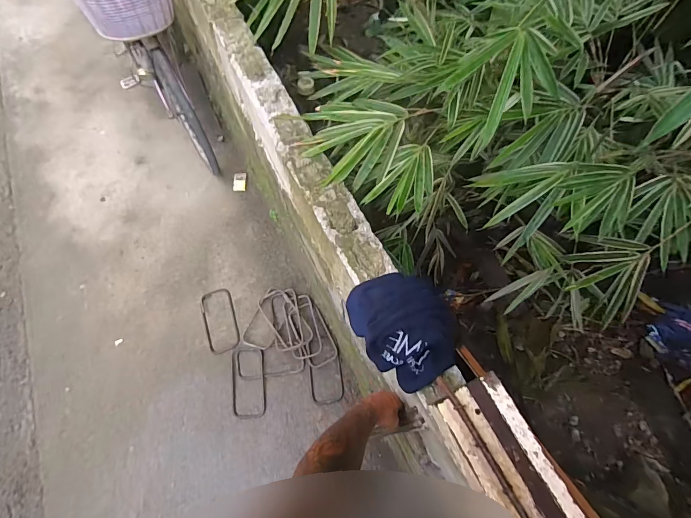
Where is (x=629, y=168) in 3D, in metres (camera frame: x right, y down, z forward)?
(0.592, -0.189, 0.783)

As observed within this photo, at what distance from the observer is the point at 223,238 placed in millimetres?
1706

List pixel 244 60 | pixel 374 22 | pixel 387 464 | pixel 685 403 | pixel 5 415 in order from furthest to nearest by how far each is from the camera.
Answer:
pixel 374 22 > pixel 685 403 > pixel 5 415 > pixel 387 464 > pixel 244 60

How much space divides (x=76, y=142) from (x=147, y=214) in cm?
60.0

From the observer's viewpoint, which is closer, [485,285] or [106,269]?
[106,269]

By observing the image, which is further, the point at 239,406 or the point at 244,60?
the point at 239,406

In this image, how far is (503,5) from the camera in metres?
1.068

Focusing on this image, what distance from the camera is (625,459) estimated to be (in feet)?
4.802

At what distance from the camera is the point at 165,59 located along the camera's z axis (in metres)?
1.360

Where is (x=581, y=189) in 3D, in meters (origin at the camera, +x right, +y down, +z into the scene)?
(0.486, -0.143, 0.774)

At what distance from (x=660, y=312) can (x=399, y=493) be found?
1.730m

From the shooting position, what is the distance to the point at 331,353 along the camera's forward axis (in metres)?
1.470

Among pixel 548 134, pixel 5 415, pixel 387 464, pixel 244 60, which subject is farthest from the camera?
pixel 5 415

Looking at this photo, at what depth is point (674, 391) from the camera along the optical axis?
69.03 inches

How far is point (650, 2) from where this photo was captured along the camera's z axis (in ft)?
2.929

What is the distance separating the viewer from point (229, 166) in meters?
1.849

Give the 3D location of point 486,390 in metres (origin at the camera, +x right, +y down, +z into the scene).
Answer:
(0.235, 0.220, 0.625)

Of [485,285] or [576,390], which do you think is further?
[485,285]

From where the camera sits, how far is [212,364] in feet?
4.836

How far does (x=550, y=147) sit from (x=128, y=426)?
1611mm

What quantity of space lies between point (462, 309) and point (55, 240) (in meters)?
1.979

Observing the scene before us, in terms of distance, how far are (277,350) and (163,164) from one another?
1105mm

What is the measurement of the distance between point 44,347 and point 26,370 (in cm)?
10.2
